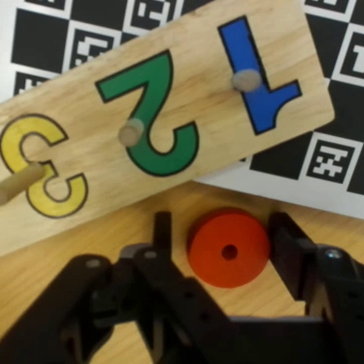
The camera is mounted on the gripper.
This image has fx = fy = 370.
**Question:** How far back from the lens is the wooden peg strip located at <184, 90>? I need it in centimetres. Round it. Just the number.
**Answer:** 13

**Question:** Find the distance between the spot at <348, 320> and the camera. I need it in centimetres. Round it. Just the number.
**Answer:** 9

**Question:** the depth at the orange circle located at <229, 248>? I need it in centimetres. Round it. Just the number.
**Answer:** 17

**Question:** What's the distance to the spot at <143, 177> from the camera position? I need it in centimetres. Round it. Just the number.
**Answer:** 14

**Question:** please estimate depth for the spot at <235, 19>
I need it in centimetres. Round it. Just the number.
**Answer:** 12

